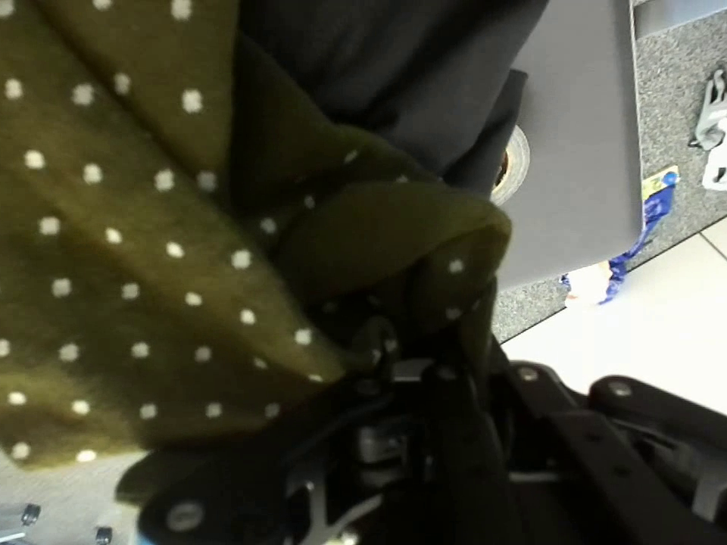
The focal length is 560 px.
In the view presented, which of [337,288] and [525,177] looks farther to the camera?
[525,177]

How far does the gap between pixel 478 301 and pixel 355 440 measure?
0.161ft

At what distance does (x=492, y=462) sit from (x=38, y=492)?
2.93 meters

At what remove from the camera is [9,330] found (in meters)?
0.13

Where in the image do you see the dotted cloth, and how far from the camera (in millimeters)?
(56, 228), 127 millimeters

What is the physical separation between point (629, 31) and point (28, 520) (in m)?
3.04

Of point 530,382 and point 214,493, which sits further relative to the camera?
point 530,382

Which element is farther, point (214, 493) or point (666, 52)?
point (666, 52)

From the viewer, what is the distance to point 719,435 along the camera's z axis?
0.346 ft

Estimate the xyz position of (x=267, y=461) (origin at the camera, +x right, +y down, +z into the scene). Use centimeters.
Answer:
(-1.7, 3.3, 9.6)

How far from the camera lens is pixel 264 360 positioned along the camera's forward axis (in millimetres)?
135

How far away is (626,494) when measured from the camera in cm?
8.3

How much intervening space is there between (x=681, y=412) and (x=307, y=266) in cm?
9.0

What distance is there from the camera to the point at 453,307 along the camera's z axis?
140 mm

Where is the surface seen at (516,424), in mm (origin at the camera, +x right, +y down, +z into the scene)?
(33, 33, 119)

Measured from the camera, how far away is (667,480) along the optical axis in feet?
0.35

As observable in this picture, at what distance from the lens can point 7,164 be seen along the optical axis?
122 mm

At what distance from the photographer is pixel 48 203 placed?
0.12 metres
